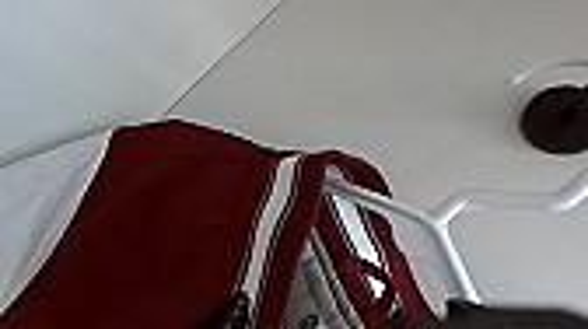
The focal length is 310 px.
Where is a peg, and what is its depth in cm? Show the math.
Location: (554, 117)
Endpoints: (554, 89), (554, 152)
Apparent size = 152 - 89 = 63 px
True size: about 4.1 cm
Depth = focal length * true size / apparent size = 310 * 4.1 / 63 = 20.2 cm
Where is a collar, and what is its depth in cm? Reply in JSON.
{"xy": [288, 201], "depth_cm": 17.9}
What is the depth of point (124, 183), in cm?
25.1
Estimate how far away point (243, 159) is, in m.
0.222
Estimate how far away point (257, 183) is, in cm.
20.0
